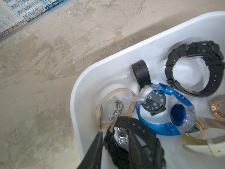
farther-by the point at (76, 146) vs the point at (99, 112): 29 mm
farther-by the point at (46, 155) vs the point at (220, 54): 57 mm
farther-by the point at (182, 73) vs the point at (185, 126): 39 mm
viewer distance to the storage box at (112, 65): 137 mm
distance from the point at (78, 105) to the storage box at (112, 65): 69 mm
the point at (78, 105) depth value: 126 mm
